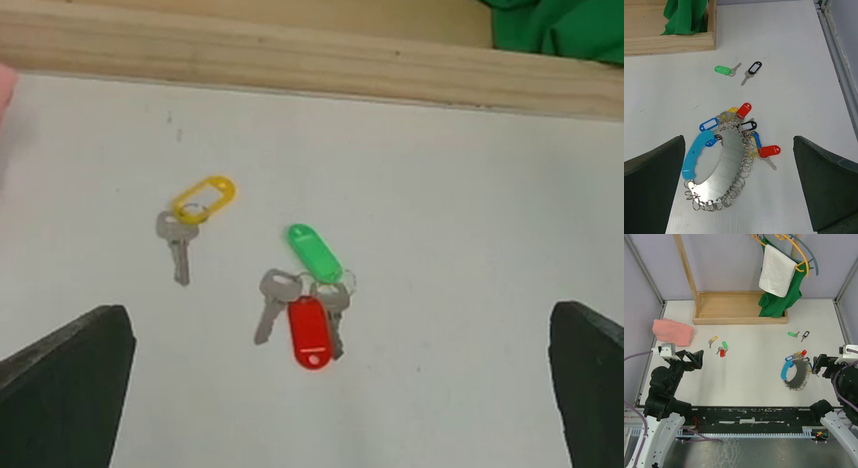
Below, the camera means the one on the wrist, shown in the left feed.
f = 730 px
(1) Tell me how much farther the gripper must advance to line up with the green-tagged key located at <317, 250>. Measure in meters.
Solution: ~0.202 m.
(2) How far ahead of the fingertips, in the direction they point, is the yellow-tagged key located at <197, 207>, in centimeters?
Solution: ~21.9 cm.
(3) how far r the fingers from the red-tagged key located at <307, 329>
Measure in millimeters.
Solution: ~286 mm.
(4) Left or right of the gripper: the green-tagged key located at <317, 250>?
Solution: Left.
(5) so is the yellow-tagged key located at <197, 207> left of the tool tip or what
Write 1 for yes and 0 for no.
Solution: 1
